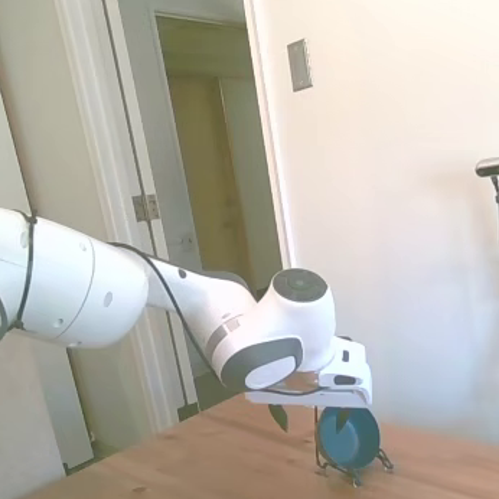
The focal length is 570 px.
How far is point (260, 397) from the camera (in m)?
0.881
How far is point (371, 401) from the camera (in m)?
0.864
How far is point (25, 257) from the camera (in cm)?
46.9
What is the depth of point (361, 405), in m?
0.876
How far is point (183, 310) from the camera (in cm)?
75.2
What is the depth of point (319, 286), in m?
0.716
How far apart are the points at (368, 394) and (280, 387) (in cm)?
13.3
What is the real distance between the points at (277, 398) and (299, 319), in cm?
21.6
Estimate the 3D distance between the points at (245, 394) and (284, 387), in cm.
6.5
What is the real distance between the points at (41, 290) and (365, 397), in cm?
49.7
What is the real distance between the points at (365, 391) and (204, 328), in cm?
25.8
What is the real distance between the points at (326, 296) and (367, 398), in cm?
20.9
